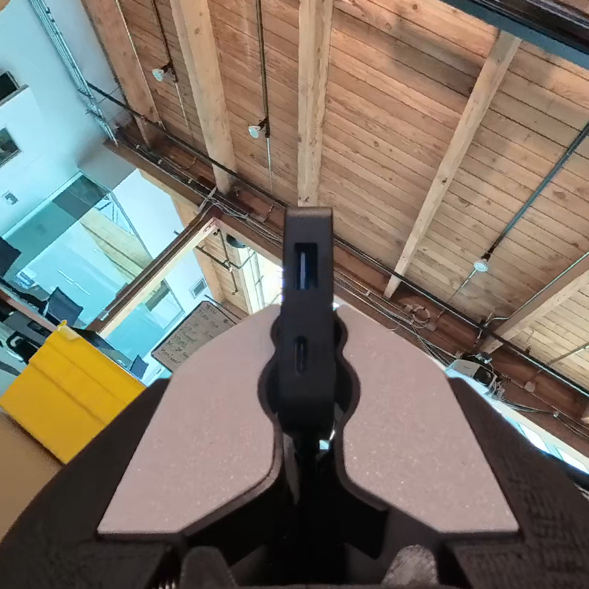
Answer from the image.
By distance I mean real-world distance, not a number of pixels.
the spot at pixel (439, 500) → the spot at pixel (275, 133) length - 4.60 m
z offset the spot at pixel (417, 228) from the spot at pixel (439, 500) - 3.51 m
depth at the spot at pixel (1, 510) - 0.24 m
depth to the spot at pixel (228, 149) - 5.00 m
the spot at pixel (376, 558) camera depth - 0.07 m
